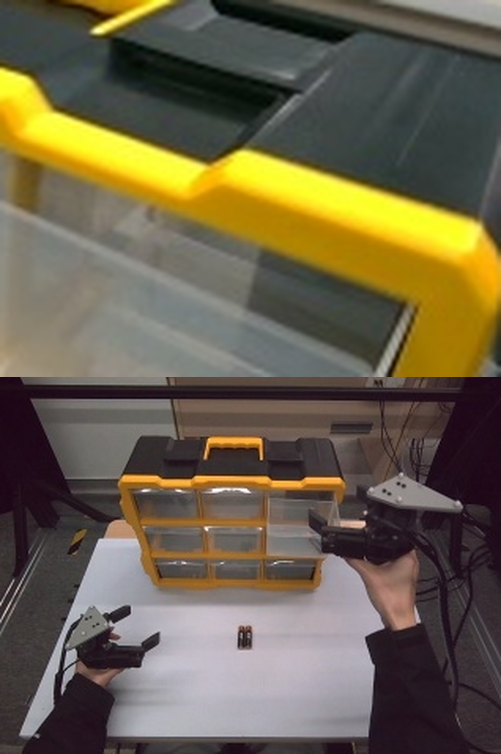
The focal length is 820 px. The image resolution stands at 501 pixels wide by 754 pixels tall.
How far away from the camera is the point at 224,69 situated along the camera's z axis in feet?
0.894

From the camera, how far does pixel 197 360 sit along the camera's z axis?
0.212 meters

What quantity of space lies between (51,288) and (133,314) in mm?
26

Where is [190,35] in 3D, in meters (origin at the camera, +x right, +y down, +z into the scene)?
(-0.022, -0.055, 0.295)

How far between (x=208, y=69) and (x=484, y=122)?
85 mm

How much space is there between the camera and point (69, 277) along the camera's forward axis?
0.712ft

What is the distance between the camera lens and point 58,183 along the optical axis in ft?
0.817

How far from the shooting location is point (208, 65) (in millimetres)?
273

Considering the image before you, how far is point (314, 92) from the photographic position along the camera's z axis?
26.5cm

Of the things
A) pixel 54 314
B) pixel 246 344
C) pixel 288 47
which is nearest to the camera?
pixel 246 344

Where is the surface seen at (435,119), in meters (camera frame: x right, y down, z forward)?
(0.053, -0.021, 0.264)

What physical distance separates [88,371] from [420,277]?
93 millimetres

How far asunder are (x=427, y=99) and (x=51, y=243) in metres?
0.131

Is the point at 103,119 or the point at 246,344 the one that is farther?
the point at 103,119

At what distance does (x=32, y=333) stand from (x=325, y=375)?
8.6 centimetres

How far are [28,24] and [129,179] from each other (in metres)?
0.092

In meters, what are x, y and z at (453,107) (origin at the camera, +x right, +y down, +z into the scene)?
(0.061, -0.026, 0.276)

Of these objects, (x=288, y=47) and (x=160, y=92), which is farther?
(x=288, y=47)

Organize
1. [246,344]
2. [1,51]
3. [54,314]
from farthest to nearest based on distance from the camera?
[1,51]
[54,314]
[246,344]

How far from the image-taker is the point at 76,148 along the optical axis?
0.222 m

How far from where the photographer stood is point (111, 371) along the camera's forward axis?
0.224m

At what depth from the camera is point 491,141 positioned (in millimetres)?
256
